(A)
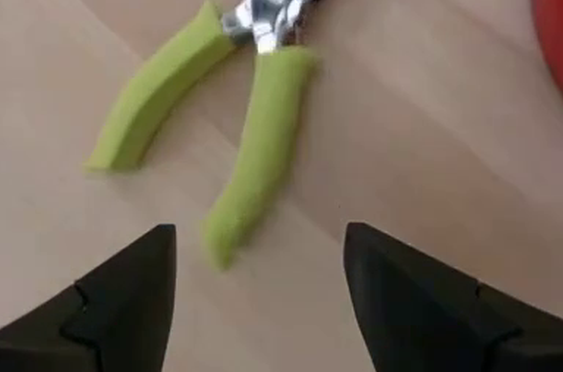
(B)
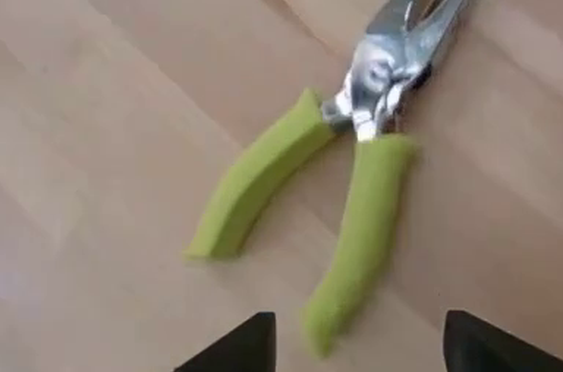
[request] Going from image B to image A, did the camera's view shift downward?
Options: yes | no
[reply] yes
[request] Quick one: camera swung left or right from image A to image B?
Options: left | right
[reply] left
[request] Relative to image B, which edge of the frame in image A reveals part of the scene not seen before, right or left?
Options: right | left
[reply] right
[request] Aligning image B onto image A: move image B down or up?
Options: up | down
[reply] up
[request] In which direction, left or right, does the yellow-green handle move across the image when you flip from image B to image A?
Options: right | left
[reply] left
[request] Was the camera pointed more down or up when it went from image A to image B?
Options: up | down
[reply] up
